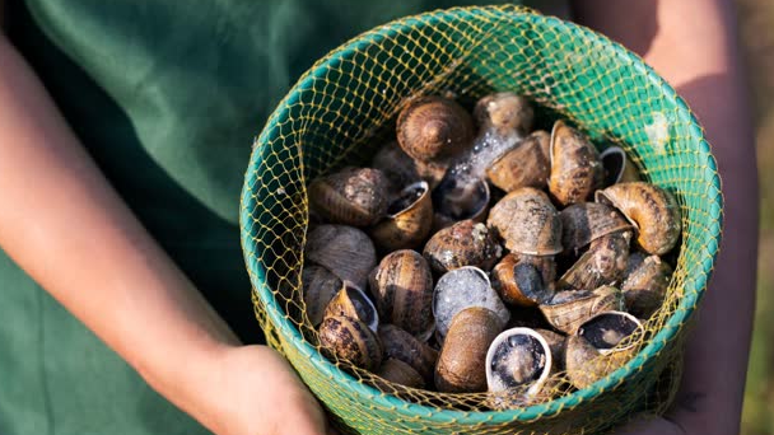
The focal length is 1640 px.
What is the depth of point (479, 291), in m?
0.705
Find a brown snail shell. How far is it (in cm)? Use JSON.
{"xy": [647, 213], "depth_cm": 70.8}
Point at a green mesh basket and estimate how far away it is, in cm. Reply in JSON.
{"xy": [475, 71], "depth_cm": 76.5}
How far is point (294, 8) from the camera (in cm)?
75.0
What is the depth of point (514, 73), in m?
0.759
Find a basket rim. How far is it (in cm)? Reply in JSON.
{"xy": [478, 416], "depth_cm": 62.7}
